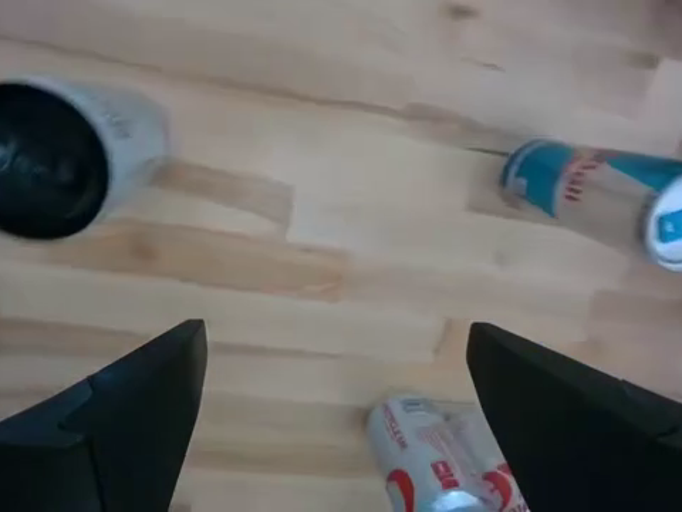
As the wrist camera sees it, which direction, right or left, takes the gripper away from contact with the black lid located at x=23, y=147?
Right

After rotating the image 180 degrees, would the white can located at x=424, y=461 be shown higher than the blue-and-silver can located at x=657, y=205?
Yes

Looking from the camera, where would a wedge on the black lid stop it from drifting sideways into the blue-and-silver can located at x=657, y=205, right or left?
Right

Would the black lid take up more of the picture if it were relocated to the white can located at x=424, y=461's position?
No

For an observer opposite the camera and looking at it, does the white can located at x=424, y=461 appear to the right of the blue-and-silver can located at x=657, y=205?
Yes

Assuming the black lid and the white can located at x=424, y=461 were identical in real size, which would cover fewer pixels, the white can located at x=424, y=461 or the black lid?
The white can

